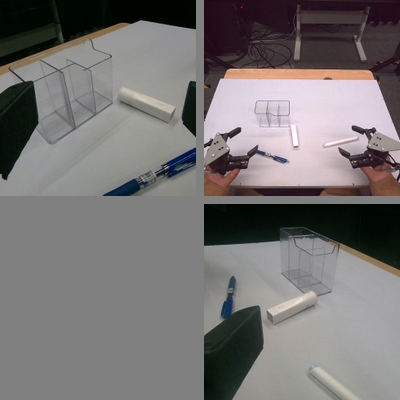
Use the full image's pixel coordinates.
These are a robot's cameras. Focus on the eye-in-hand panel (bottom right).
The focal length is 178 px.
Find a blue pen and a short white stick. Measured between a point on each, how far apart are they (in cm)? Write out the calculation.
Blue pen: at (229, 297), depth: about 30.2 cm
Short white stick: at (293, 307), depth: about 28.5 cm
Difference in the image plane: about 11.3 cm
Depth difference = 30.2 - 28.5 = 1.7 cm
Total distance = sqrt(difference in the image plane^2 + depth difference^2) = sqrt(11.3^2 + 1.7^2) = 11.4 cm
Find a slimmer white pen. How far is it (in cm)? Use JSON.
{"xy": [332, 383], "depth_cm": 19.2}
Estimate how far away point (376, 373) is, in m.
0.221
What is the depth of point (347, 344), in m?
0.256
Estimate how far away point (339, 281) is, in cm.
42.1
